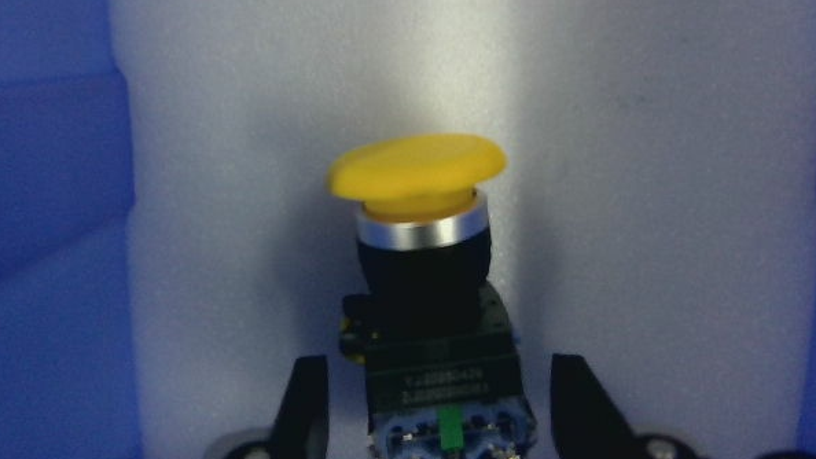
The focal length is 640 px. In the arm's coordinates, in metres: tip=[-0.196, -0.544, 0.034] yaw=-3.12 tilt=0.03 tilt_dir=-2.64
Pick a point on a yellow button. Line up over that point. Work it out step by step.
Yellow button: at (421, 177)
Where the gripper would land: (438, 390)
Gap right in the picture ~ -0.005 m
Gap up in the picture ~ 0.057 m
Picture right, in the arm's axes = (cos(yaw), sin(yaw)) = (cos(-3.12), sin(-3.12)) = (-1.000, -0.022)
Picture up, in the arm's axes = (-sin(yaw), cos(yaw)) = (0.022, -1.000)
Move = gap right * picture right + gap up * picture up = -0.005 * (-1.000, -0.022) + 0.057 * (0.022, -1.000) = (0.006, -0.057) m
Goal = tip + move = (-0.196, -0.544) + (0.006, -0.057) = (-0.190, -0.601) m
Distance to move = sqrt(0.006**2 + (-0.057)**2) = 0.057 m
Lined up before moving (within 0.02 m)? 0.057 >= 0.02, so no
